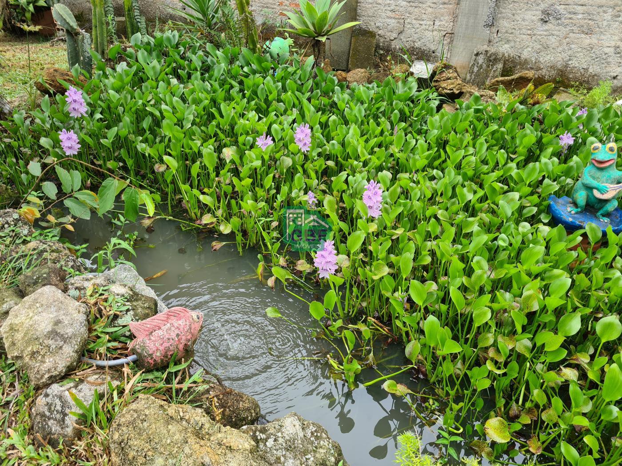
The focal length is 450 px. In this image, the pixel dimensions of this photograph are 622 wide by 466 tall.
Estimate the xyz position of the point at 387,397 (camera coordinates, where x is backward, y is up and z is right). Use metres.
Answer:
(-2.16, -0.80, 0.37)

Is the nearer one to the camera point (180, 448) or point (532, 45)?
point (180, 448)

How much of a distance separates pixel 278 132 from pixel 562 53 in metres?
3.81

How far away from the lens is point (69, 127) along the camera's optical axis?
3.41 m

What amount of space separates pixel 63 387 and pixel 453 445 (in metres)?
1.62

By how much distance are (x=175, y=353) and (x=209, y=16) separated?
4802 mm

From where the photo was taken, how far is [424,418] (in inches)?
80.1

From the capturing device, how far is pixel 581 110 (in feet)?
13.6

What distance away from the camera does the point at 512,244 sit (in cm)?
235

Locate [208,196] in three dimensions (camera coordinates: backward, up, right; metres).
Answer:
(-3.01, 0.25, -0.69)

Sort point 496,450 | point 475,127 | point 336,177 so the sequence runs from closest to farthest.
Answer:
point 496,450, point 336,177, point 475,127

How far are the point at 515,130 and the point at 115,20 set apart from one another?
5.72 meters

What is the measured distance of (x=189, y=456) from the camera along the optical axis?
4.68 feet

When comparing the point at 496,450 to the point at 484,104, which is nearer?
the point at 496,450

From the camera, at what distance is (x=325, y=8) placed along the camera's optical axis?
16.0 ft

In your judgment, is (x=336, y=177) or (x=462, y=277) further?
(x=336, y=177)

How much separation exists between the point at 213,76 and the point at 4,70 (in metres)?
2.44

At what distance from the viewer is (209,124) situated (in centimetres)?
354

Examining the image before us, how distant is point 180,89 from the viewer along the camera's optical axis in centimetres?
379

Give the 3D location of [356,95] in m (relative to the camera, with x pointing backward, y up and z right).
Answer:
(-3.88, 1.19, 0.40)

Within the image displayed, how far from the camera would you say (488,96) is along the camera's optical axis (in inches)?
188

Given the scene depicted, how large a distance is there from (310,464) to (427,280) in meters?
1.18

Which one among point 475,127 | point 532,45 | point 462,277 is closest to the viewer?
point 462,277
